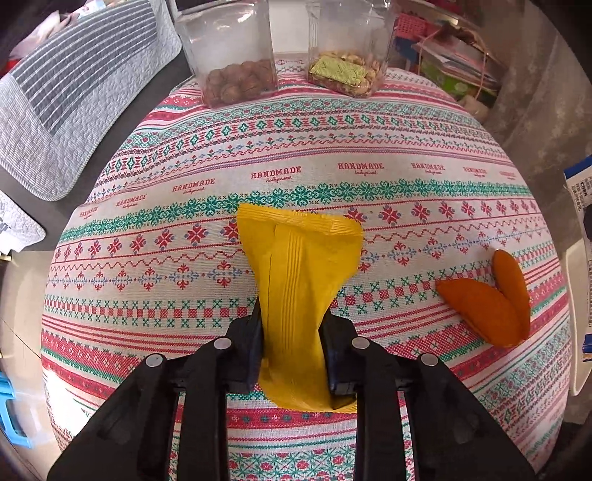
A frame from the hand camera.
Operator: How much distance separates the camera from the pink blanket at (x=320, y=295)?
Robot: This photo doesn't show any pink blanket.
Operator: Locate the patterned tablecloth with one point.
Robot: (x=184, y=325)
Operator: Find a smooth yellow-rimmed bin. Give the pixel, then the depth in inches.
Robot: I'd need a view that shows the smooth yellow-rimmed bin, and this one doesn't.
